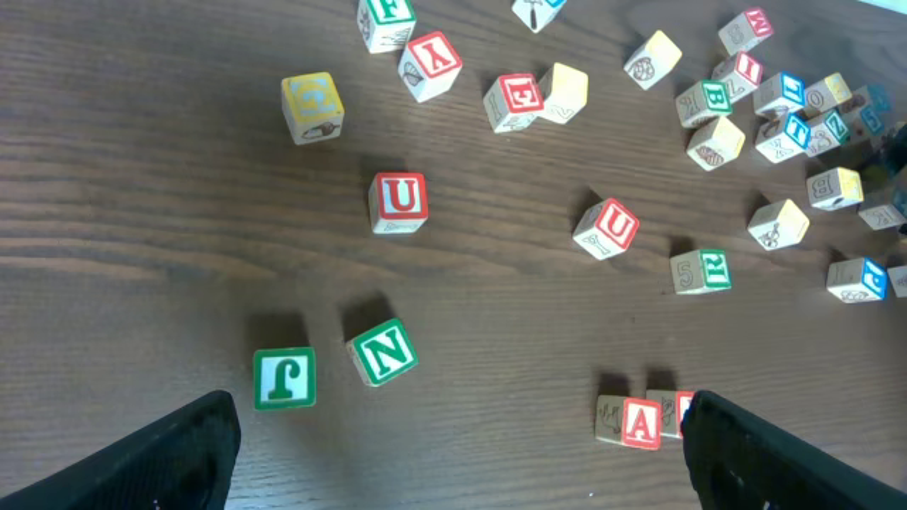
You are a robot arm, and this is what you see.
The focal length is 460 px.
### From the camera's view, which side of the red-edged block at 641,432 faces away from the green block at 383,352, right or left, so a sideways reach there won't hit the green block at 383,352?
right

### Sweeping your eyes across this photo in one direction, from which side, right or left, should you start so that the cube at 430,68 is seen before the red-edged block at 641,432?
left

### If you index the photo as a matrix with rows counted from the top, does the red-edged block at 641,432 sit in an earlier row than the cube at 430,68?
no

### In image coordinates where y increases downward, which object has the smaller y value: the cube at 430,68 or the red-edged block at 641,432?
the cube

